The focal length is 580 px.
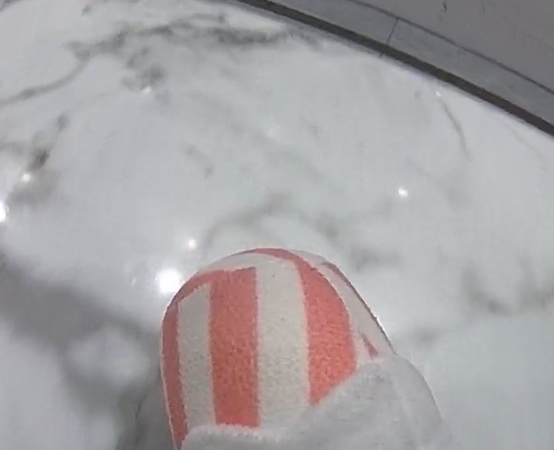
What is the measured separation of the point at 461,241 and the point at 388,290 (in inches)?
1.99

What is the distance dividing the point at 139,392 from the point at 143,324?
0.023m

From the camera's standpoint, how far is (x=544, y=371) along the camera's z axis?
0.203 metres

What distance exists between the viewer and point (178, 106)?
25.9cm

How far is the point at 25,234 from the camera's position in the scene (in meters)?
0.197

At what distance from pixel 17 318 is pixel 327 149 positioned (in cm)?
14.6

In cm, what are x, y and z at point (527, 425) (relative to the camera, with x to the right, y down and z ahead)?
(8.7, 6.8, 18.4)

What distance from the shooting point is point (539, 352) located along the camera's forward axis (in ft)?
0.684

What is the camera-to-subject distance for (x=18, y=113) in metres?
0.241

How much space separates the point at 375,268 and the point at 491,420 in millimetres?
69

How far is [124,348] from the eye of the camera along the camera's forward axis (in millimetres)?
173

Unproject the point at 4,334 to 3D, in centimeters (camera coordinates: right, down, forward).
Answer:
(-8.6, 3.1, 16.9)

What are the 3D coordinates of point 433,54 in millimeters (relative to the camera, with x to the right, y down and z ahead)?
(327, -381, 1219)

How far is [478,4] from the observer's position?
1211 mm

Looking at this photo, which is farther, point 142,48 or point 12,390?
point 142,48

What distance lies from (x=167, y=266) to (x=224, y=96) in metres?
0.105

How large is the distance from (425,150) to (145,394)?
17.9cm

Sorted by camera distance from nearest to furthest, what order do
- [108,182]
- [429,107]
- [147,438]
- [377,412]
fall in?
[377,412], [147,438], [108,182], [429,107]

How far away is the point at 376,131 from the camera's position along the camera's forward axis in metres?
0.278

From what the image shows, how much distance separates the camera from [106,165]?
0.228 metres

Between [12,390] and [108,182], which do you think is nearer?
[12,390]

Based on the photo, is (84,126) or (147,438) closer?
(147,438)

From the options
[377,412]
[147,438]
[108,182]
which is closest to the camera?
[377,412]
